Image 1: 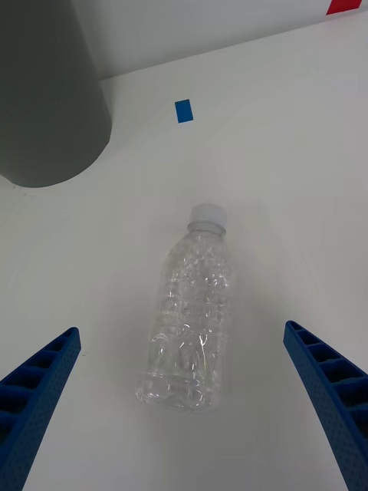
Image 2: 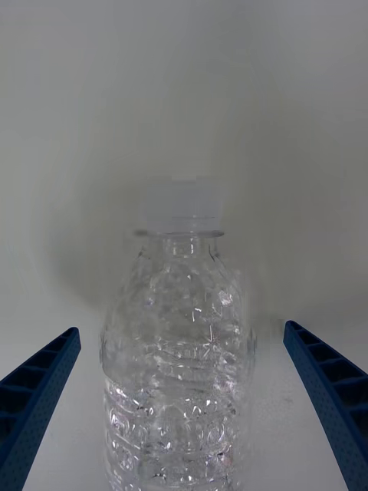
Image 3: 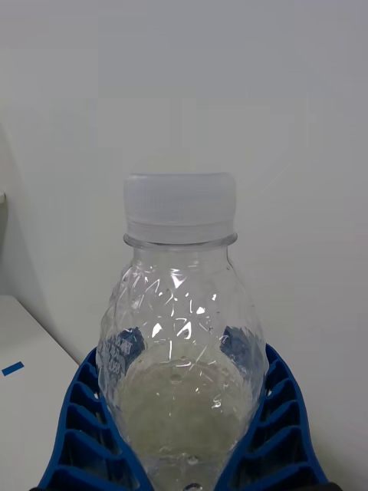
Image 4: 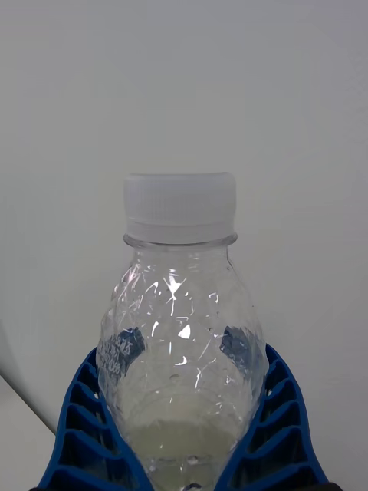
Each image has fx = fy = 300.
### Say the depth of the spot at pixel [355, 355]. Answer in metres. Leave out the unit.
0.191

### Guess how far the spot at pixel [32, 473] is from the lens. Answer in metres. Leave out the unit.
0.436

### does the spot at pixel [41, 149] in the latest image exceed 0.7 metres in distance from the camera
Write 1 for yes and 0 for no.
0

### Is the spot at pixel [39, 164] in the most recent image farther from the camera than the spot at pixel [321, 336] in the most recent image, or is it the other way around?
spot at pixel [39, 164] in the most recent image

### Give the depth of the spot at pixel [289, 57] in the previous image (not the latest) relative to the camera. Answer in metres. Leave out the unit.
0.241

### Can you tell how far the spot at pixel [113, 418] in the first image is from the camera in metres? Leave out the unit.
0.242

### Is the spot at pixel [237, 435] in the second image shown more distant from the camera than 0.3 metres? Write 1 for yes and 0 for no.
0

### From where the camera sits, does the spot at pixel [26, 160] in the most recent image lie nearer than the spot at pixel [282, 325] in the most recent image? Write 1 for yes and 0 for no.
0

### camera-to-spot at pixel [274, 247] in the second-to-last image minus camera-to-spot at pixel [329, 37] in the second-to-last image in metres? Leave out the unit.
0.065

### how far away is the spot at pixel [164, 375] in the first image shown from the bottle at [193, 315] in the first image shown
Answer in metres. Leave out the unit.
0.047

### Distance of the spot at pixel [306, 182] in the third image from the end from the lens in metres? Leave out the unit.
0.131

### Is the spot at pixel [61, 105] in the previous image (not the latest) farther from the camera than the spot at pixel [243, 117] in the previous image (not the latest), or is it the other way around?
spot at pixel [61, 105] in the previous image (not the latest)

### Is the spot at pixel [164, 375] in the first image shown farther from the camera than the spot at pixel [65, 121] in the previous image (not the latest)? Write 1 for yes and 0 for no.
0

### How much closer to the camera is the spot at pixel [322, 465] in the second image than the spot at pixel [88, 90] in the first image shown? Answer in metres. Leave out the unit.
0.163

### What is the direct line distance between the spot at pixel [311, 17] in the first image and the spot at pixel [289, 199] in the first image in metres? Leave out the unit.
0.301

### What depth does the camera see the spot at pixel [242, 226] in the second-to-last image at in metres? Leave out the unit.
0.303

